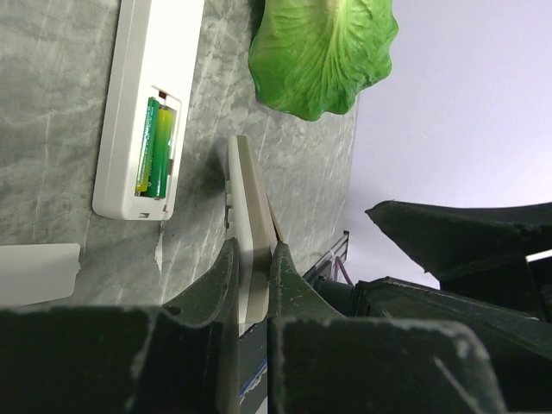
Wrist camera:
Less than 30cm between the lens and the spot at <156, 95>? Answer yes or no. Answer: Yes
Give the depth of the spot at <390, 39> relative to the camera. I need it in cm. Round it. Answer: 27
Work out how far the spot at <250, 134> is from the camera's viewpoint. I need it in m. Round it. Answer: 0.29
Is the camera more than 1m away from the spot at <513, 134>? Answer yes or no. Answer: No
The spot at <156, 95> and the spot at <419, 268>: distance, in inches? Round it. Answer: 29
